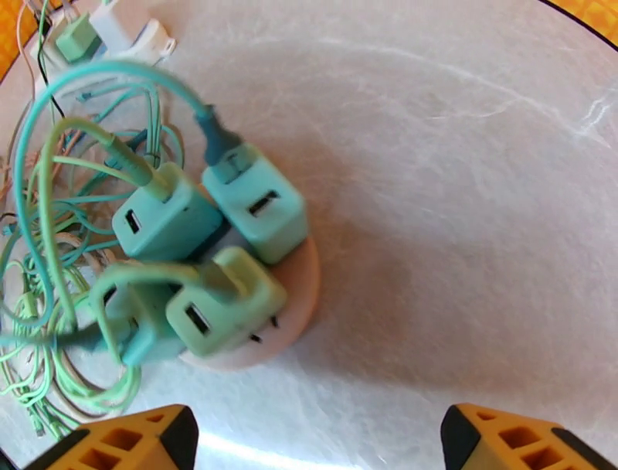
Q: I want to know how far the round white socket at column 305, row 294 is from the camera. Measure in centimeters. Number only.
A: 16.6
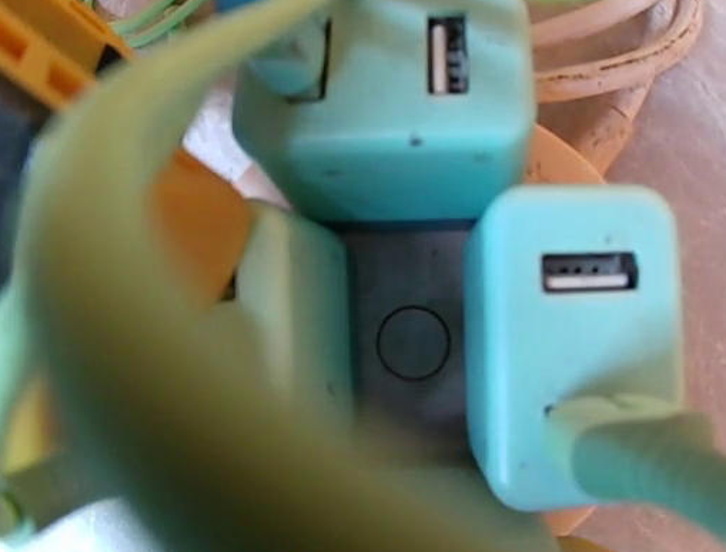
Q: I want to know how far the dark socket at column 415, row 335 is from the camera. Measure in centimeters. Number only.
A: 10.8
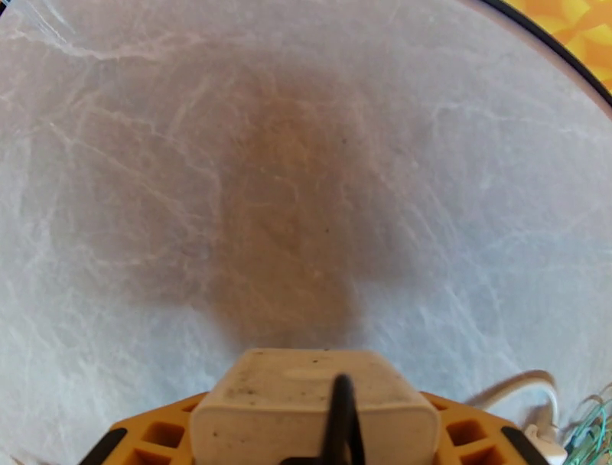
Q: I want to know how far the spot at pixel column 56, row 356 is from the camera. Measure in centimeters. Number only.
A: 12.9
